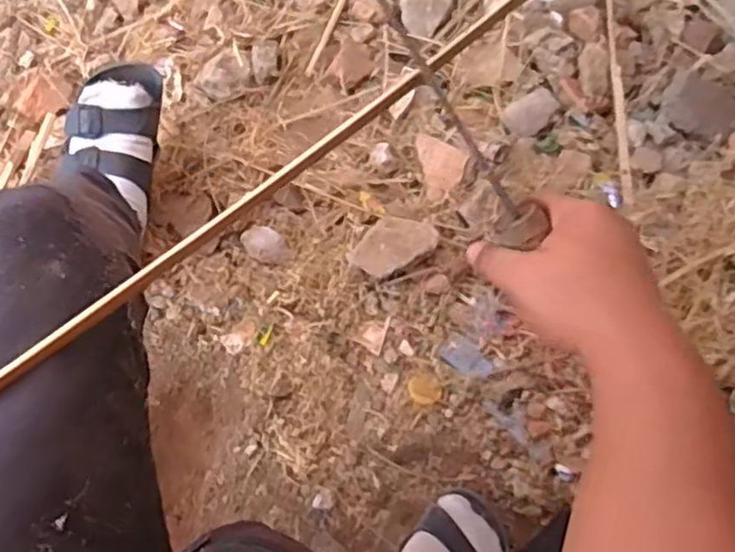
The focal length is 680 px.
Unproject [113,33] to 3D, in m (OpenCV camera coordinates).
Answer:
(-0.383, -0.365, 0.964)

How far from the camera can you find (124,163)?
773 mm

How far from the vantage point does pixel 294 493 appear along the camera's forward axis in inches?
30.82

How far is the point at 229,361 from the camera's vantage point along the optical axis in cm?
81.9

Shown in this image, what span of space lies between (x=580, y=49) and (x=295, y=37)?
400mm

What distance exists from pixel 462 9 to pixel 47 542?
35.62 inches

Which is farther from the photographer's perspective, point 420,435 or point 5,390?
point 420,435

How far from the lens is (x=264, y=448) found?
794 millimetres

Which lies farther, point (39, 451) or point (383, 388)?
point (383, 388)

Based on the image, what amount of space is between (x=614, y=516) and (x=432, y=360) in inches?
19.54

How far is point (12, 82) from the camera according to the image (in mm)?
935

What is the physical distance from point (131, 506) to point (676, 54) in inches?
37.78

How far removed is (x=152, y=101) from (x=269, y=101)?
0.668 ft

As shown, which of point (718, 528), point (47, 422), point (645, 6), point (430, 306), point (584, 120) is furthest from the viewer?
point (645, 6)

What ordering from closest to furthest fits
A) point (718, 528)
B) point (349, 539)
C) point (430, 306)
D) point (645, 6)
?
point (718, 528), point (349, 539), point (430, 306), point (645, 6)

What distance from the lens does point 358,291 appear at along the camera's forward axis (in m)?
0.857

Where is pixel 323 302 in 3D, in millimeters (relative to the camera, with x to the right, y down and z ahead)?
(-58, 32, 841)

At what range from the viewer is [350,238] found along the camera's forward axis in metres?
0.880

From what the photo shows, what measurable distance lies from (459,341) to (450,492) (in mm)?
172

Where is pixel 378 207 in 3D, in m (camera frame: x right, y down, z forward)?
(0.010, -0.090, 0.893)

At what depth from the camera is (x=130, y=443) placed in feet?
1.357

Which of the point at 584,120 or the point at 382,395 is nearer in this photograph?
the point at 382,395

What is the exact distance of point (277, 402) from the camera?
81.2cm
